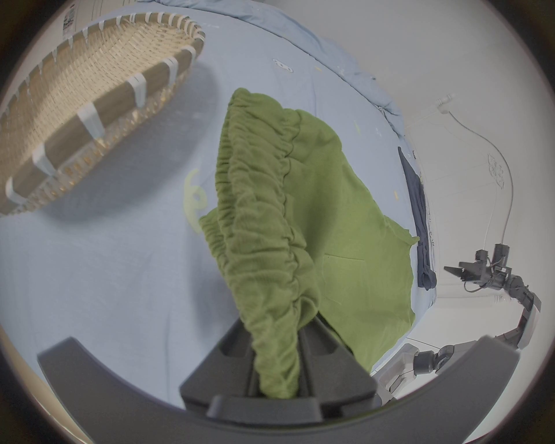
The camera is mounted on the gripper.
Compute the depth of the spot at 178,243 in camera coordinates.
It's roughly 10.6cm from the lens.
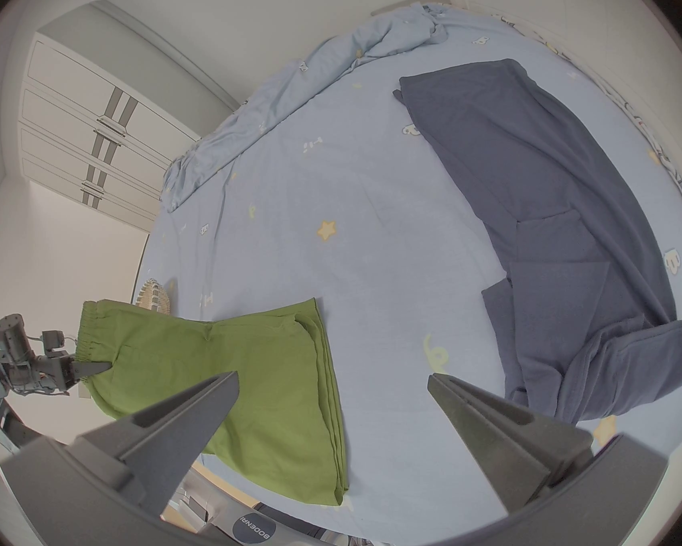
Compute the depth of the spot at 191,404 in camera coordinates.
It's roughly 5.3cm from the lens.
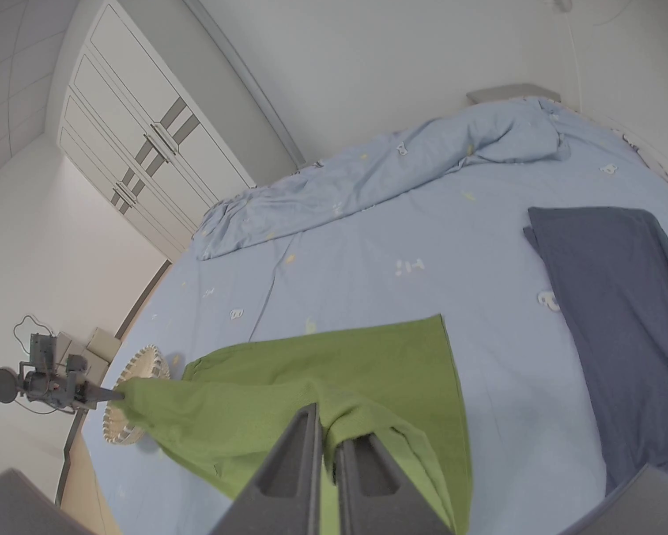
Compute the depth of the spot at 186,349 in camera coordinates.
It's roughly 51.4cm from the lens.
